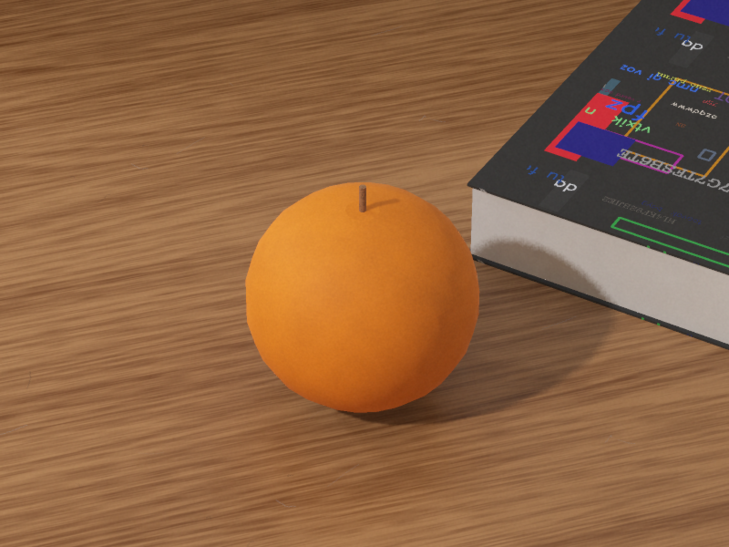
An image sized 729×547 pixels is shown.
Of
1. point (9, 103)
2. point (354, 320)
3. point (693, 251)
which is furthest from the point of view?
point (9, 103)

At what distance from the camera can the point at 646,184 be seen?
1077mm

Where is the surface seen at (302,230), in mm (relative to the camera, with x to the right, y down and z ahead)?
(-22, -15, 991)

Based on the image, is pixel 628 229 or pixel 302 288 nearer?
pixel 302 288

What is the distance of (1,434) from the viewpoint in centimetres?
101.5

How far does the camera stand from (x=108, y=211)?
112.1 cm

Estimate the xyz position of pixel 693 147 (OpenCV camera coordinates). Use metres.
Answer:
(0.126, -0.048, 1.096)

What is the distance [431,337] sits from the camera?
0.98m

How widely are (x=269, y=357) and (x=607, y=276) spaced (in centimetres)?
14.3

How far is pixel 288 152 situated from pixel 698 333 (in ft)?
0.64

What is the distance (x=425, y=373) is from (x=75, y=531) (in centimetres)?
13.2

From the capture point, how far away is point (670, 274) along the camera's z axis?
1.05 m

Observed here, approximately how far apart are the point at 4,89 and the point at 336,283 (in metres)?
0.27

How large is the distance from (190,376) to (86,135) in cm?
16.1

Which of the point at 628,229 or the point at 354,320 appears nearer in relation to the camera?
the point at 354,320

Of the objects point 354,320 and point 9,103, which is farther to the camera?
point 9,103

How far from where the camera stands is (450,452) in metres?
1.01

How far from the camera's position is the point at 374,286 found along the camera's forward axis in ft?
3.20

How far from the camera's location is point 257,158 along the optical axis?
1.15 m

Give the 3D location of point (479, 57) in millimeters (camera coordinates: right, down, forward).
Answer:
(49, -91, 1207)

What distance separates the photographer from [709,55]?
3.763 feet

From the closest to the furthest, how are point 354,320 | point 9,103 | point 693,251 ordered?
point 354,320
point 693,251
point 9,103

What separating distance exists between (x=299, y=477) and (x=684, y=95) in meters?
0.24
